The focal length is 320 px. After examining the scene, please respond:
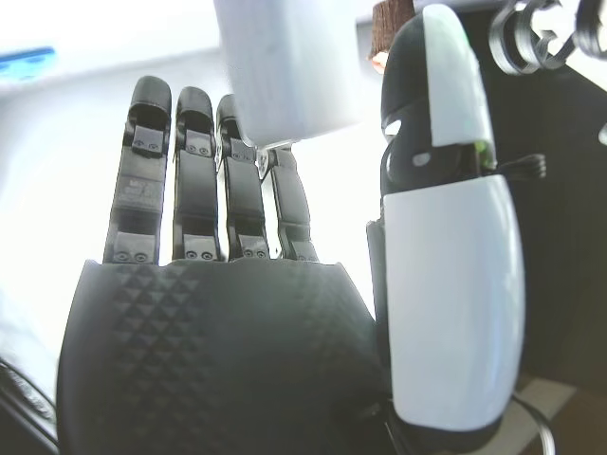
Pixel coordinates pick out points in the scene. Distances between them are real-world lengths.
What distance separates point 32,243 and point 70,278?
0.059m

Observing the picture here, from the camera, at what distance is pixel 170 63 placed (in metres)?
0.395

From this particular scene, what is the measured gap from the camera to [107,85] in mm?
371

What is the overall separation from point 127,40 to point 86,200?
194 mm

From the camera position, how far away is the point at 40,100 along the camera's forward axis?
1.134ft

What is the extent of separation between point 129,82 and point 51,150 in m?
0.122

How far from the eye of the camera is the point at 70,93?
14.02 inches

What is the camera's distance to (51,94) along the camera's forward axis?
349 millimetres

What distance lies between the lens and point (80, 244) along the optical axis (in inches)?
15.60

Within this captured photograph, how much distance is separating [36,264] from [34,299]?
4.6 cm

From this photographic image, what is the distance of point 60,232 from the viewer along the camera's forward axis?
385 millimetres

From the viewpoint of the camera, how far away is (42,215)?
1.227 ft

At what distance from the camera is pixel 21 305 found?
15.34 inches

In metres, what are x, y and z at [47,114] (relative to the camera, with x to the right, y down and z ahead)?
(-0.306, -0.157, 0.352)

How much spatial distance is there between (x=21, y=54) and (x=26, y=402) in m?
0.452

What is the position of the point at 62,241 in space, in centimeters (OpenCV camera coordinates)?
(-31.5, -1.1, 38.8)

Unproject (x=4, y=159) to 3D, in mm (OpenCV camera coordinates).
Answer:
(-353, -104, 347)
